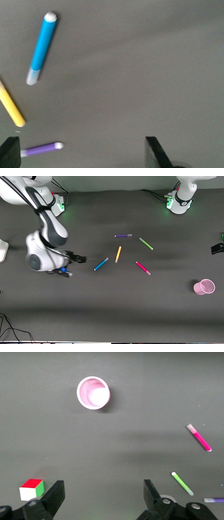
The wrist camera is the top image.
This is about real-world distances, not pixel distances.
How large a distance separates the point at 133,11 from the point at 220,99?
0.212m

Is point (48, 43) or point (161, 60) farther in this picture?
point (161, 60)

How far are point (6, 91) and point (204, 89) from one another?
32.8cm

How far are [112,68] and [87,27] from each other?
0.251 ft

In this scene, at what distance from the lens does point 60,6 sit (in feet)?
0.838

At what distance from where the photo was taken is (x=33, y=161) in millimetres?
522

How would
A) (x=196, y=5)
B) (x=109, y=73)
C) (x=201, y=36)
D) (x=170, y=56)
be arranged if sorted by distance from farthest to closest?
(x=109, y=73) > (x=170, y=56) > (x=201, y=36) > (x=196, y=5)

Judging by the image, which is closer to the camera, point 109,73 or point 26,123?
point 109,73

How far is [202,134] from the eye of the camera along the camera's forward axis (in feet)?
1.397

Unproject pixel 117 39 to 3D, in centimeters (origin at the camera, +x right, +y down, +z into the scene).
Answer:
(0.8, -6.1, 28.7)

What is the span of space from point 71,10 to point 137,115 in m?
0.221

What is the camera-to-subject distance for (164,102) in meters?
0.367

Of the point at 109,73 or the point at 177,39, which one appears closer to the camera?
the point at 177,39

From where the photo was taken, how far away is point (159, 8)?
0.257 m

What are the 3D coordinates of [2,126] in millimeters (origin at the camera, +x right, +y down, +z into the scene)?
(-229, 89, 430)

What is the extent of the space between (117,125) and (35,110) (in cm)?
15.6

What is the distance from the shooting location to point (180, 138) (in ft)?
1.437

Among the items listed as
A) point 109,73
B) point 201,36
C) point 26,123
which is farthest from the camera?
point 26,123

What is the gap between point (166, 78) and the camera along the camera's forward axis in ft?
1.093

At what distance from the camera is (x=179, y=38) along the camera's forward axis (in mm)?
285

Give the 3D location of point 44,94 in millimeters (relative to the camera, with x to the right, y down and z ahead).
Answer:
(-116, 17, 361)

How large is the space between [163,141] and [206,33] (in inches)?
9.69

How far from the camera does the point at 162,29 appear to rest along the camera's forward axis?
27.7cm
